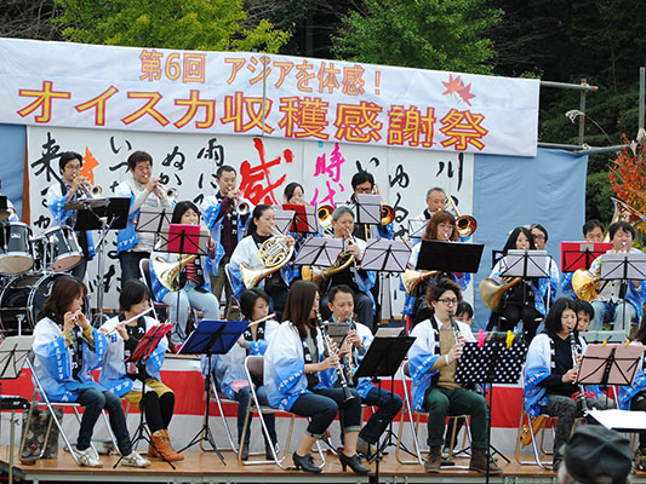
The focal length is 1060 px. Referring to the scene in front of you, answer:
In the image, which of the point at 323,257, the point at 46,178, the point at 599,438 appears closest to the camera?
the point at 599,438

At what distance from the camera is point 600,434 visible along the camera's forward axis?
12.0 ft

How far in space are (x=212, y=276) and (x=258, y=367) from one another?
2872 millimetres

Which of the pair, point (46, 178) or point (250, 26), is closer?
point (46, 178)

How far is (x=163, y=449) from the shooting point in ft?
29.9

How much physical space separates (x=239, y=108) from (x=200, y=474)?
19.3ft

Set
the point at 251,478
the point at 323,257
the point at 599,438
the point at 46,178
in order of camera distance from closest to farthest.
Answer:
1. the point at 599,438
2. the point at 251,478
3. the point at 323,257
4. the point at 46,178

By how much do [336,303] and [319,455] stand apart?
146 centimetres

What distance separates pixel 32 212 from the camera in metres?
12.7

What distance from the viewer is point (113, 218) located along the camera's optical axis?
10.6 m

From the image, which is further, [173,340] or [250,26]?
[250,26]

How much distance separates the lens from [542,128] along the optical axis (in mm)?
26580

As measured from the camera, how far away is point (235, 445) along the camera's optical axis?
391 inches

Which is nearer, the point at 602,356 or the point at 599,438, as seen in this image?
the point at 599,438

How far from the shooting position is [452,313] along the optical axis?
9.65 m

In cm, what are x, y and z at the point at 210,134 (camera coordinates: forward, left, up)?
(1333, 141, 134)

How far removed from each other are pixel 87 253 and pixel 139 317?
2378 millimetres

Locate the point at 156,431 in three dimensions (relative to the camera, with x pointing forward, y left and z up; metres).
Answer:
(9.17, 1.43, -1.63)

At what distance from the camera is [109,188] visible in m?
13.0

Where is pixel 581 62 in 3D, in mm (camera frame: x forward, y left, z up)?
(28357, -6918, 4823)

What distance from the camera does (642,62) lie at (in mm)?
27229

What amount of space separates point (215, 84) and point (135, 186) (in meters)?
2.20

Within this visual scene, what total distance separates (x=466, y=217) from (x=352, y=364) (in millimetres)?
3234
